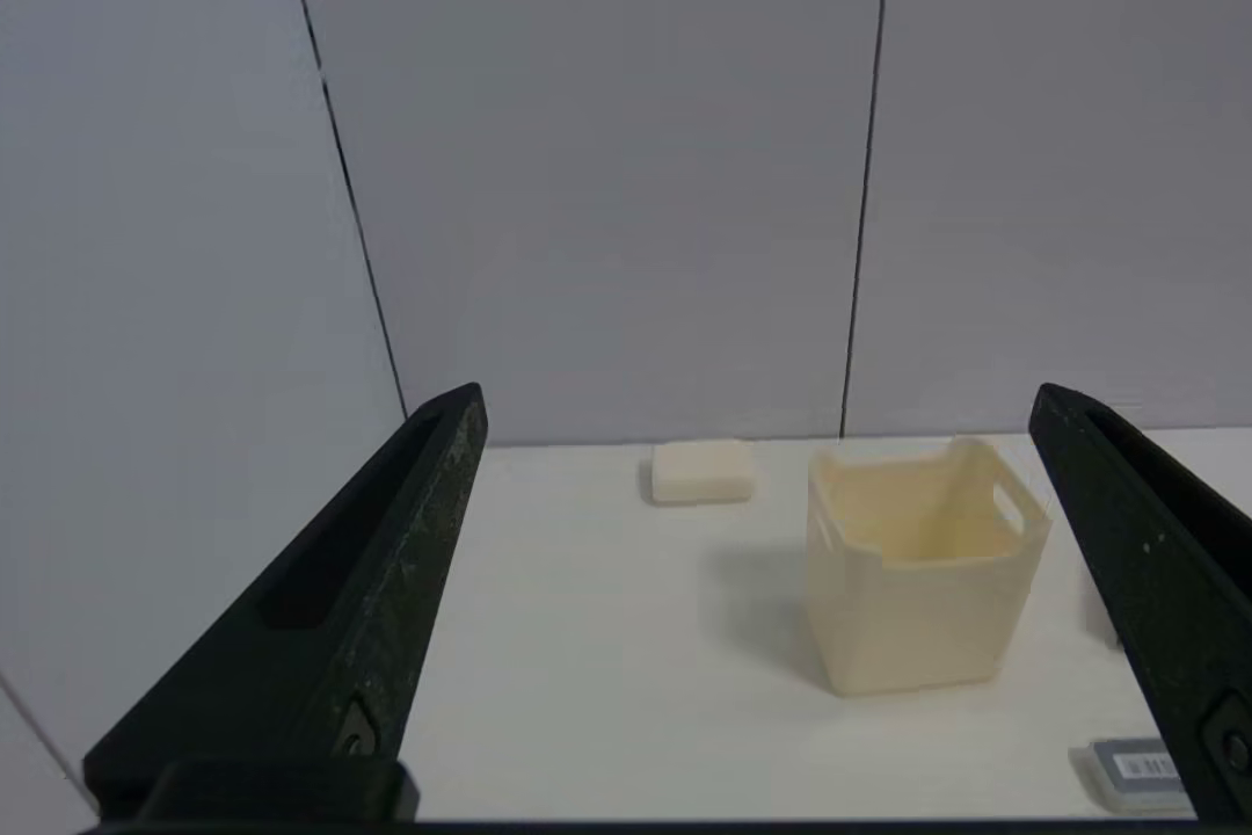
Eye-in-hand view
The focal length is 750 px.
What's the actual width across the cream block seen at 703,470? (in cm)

5.6 centimeters

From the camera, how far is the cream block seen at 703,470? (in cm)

61.3 centimeters

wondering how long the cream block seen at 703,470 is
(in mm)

88 millimeters

